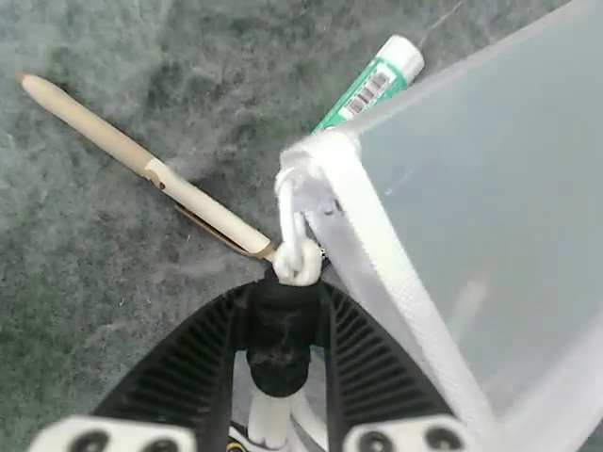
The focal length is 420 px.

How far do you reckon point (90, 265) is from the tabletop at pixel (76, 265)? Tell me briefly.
0.7 cm
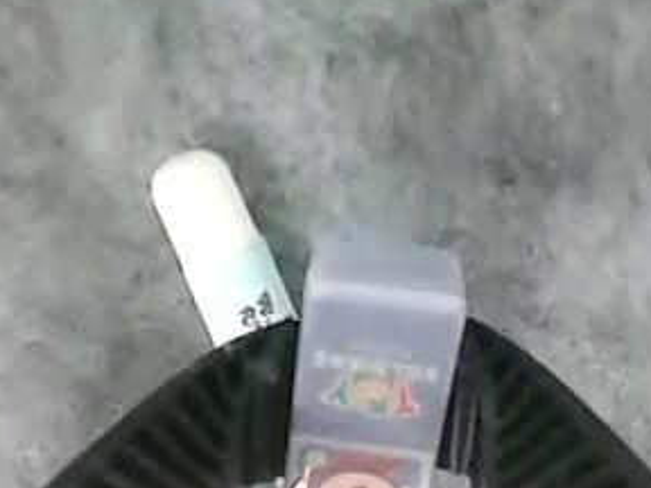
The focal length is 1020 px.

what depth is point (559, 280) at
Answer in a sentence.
I'd estimate 14.8 cm.
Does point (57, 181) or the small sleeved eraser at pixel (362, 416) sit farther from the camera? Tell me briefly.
Point (57, 181), by depth.
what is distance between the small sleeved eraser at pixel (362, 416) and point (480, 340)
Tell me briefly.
Straight line: 1.8 cm.
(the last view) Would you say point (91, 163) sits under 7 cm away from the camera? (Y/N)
N.
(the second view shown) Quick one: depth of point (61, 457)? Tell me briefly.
Depth: 17.1 cm.
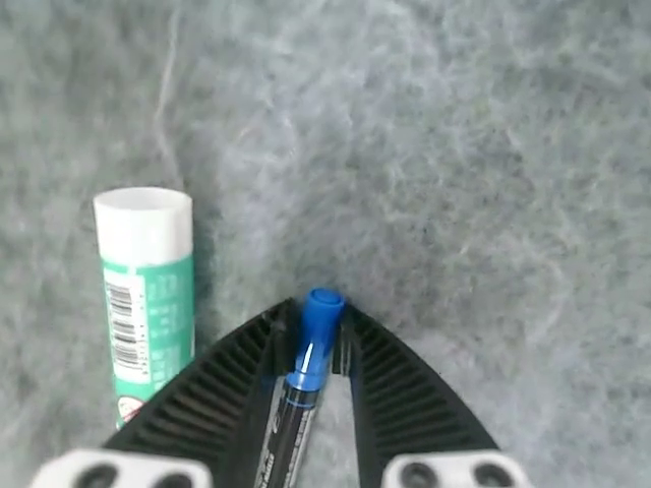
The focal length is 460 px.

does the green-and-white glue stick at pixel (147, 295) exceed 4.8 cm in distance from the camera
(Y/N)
Y.
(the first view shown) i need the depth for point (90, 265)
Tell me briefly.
About 20.4 cm.
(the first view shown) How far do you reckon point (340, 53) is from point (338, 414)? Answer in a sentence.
It's about 16.8 cm.
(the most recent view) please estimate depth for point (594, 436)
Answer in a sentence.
It's roughly 13.0 cm from the lens.
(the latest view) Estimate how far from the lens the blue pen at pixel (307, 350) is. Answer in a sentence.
I'd estimate 11.3 cm.
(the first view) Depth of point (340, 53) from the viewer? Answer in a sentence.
It's roughly 20.2 cm from the lens.
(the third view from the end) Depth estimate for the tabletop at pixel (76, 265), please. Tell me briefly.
Estimated at 20.3 cm.
